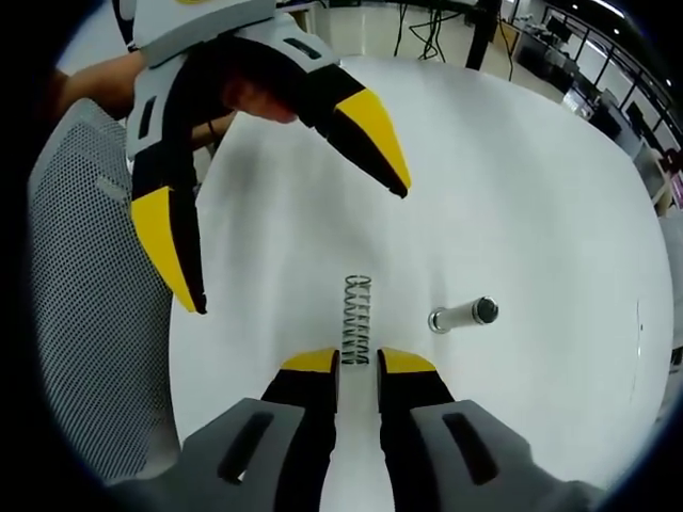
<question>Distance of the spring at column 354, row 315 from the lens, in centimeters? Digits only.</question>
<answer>13</answer>
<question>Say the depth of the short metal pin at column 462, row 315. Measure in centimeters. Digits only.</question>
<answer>9</answer>
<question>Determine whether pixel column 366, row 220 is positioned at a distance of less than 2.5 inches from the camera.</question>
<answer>Nope.</answer>
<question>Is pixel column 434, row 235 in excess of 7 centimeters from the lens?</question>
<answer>Yep.</answer>
